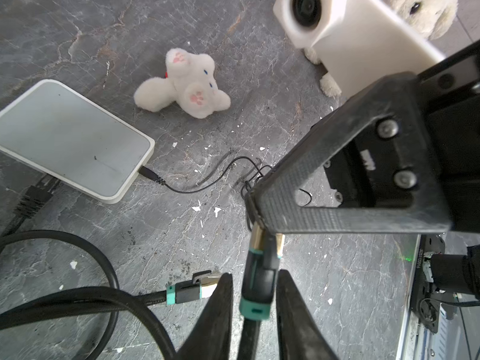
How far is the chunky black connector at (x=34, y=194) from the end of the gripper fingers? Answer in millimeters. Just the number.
191
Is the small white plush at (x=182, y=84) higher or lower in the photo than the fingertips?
higher
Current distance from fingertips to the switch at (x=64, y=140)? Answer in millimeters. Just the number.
198
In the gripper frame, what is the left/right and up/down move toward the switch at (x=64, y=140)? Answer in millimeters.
163 to the left, 31 up
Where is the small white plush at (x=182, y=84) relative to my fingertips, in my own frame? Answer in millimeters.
78 to the left, 67 up, 183 forward
